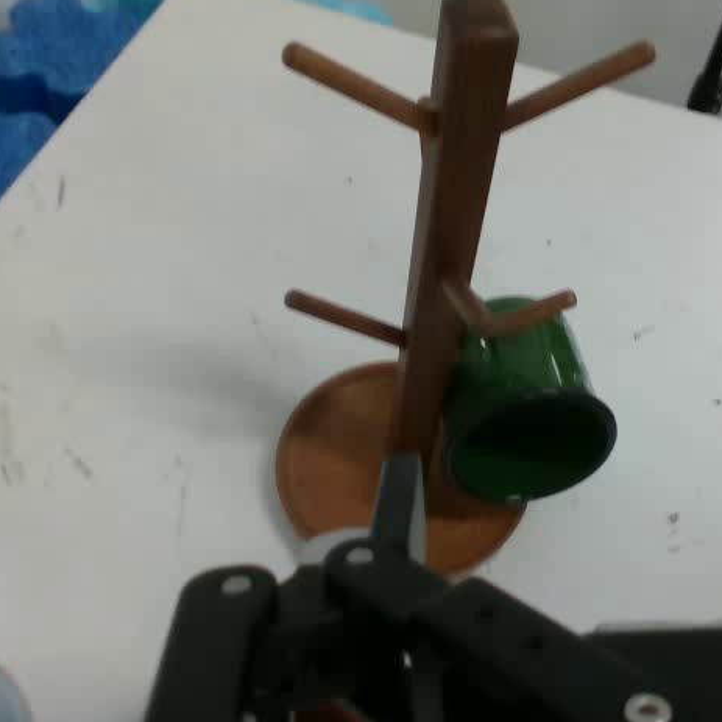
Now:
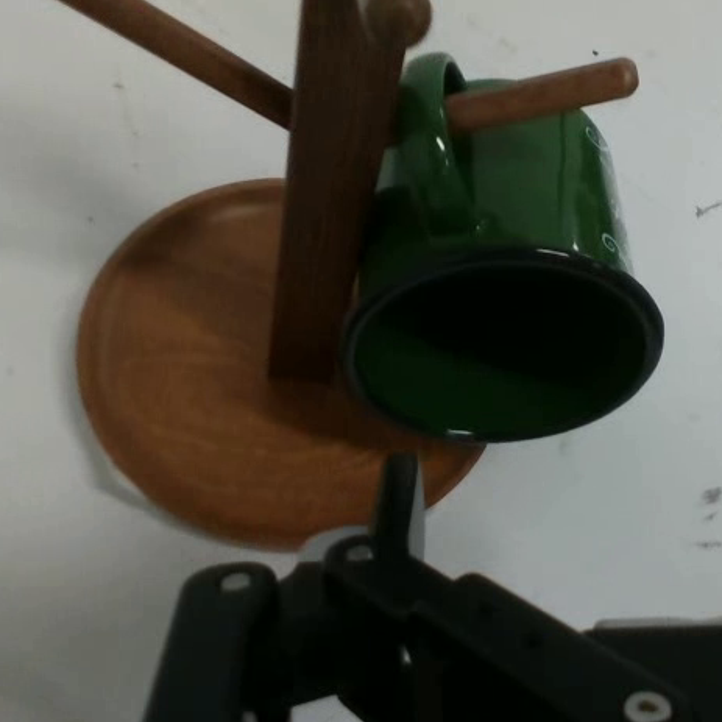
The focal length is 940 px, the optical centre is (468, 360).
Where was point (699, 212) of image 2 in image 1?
[635, 336]
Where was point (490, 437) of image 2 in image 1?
[529, 497]
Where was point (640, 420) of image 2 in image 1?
[618, 477]
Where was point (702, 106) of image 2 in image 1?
[625, 264]
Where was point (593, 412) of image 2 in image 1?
[585, 473]
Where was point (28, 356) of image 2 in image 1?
[242, 495]
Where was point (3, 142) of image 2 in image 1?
[196, 367]
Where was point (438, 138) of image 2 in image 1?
[482, 343]
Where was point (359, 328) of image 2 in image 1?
[453, 444]
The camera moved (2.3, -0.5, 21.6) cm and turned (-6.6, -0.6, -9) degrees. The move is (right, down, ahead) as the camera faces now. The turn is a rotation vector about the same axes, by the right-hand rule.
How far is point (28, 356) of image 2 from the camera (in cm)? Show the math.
In image 1: (242, 495)
Lens distortion: small
Corrected for the turn = (242, 495) rotated by (6.6, 0.6, 9) degrees = (244, 350)
Parallax in x = 244 - 28 = 216 px
Pixels from centre = 244 - 468 = -224 px
Depth = (focal length × move right - pixels from centre × move ahead) / parallax = (940 × 2.3 - (-224) × 21.6) / 216 = (2162 - (-4838.4)) / 216 = 7000.4 / 216 = 32.4 cm
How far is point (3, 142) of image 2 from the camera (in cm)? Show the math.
In image 1: (196, 367)
Lens distortion: small
Corrected for the turn = (196, 367) rotated by (6.6, 0.6, 9) degrees = (215, 217)
Parallax in x = 215 - 3 = 212 px
Pixels from centre = 215 - 468 = -253 px
Depth = (focal length × move right - pixels from centre × move ahead) / parallax = (940 × 2.3 - (-253) × 21.6) / 212 = (2162 - (-5464.8)) / 212 = 7626.8 / 212 = 36.0 cm
